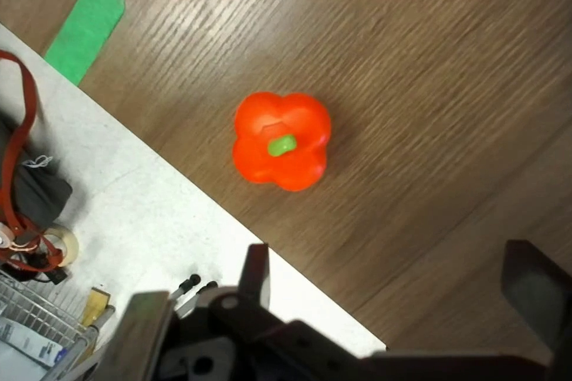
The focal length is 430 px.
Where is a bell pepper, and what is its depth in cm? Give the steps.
Pixel: (290, 131)
Endpoints: (236, 138), (327, 144)
Apparent size = sqrt((327 - 236)**2 + (144 - 138)**2) = 91 px
Physical size ~ 4.6 cm
Distance = focal length * physical size / apparent size = 430 * 4.6 / 91 = 21.7 cm
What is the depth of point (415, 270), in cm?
27.5
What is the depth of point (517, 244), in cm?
15.2
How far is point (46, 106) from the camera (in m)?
1.04
